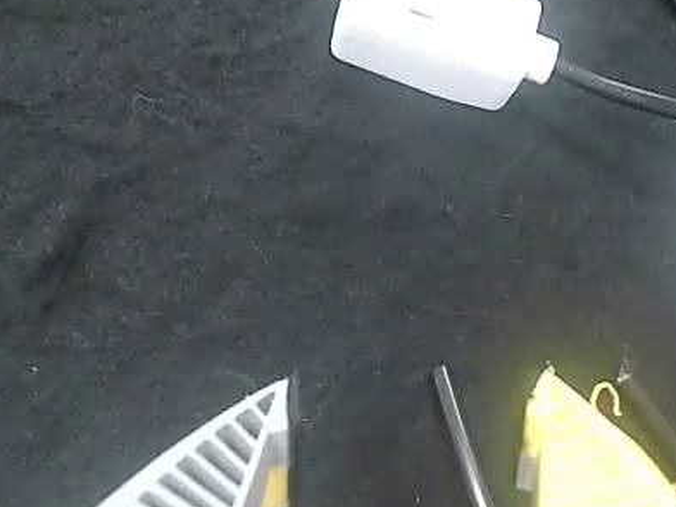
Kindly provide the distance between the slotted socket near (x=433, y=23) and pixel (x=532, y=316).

Taking depth into account, the slotted socket near (x=433, y=23) and pixel (x=532, y=316) are 0.078 m apart.

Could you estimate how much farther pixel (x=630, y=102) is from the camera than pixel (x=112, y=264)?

The distance from the camera to pixel (x=630, y=102) minus the distance to pixel (x=112, y=264) comes out to 0.034 m.

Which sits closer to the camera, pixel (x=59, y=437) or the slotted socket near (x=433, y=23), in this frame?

In the comparison between pixel (x=59, y=437) and the slotted socket near (x=433, y=23), the closer to the camera is pixel (x=59, y=437).

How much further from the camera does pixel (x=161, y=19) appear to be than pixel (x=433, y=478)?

Pixel (x=161, y=19) is more remote from the camera than pixel (x=433, y=478) by 0.028 m.

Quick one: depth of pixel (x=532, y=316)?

Looking through the camera, pixel (x=532, y=316) is about 0.198 m away.

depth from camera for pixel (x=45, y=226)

The distance between the lens and pixel (x=45, y=226) is 0.184 m.

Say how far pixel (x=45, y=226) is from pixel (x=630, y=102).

Taking depth into account, pixel (x=45, y=226) and pixel (x=630, y=102) are 0.156 m apart.

